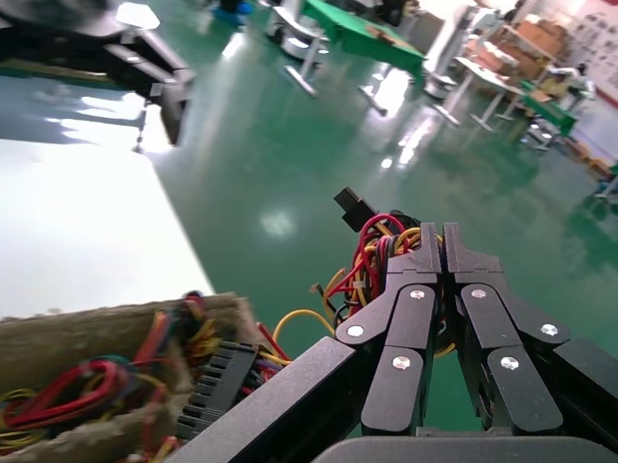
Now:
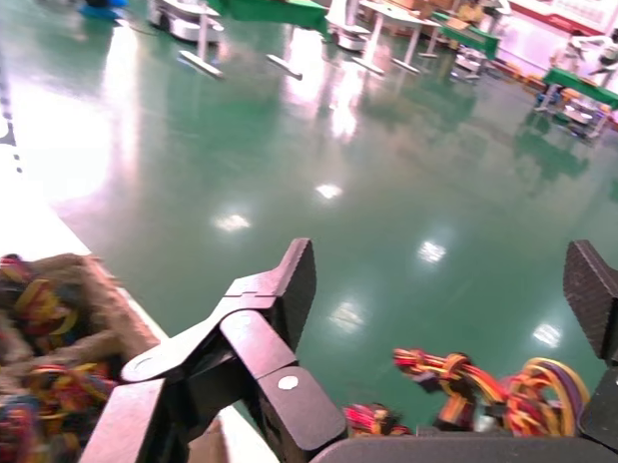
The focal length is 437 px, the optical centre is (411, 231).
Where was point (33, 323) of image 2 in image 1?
[195, 355]
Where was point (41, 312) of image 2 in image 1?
[203, 347]
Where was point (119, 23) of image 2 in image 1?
[240, 29]
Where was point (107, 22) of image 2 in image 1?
[230, 25]
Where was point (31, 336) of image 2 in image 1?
[191, 367]
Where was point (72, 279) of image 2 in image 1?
[226, 319]
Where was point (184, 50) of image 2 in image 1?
[289, 65]
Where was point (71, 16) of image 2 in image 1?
[203, 14]
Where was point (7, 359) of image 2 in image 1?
[177, 389]
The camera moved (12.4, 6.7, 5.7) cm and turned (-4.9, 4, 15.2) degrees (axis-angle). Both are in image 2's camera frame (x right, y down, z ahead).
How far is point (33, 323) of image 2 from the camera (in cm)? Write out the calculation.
Same point in image 1: (195, 355)
Lens distortion: small
With the camera's turn undone = (195, 355) rotated by (4.9, -4, -15.2) degrees = (198, 376)
Disparity in x = 198 − 33 = 165 px
Pixels from centre = 198 − 411 = -213 px
Depth = (focal length × move right − pixels from centre × move ahead) / disparity = (437 × 12.4 − (-213) × 5.7) / 165 = (5418.8 − (-1214.1)) / 165 = 6632.9 / 165 = 40.2 cm
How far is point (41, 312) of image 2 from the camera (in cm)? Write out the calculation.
Same point in image 1: (203, 347)
Lens distortion: small
With the camera's turn undone = (203, 347) rotated by (4.9, -4, -15.2) degrees = (204, 366)
Disparity in x = 204 − 41 = 163 px
Pixels from centre = 204 − 411 = -207 px
Depth = (focal length × move right − pixels from centre × move ahead) / disparity = (437 × 12.4 − (-207) × 5.7) / 163 = (5418.8 − (-1179.9)) / 163 = 6598.7 / 163 = 40.5 cm
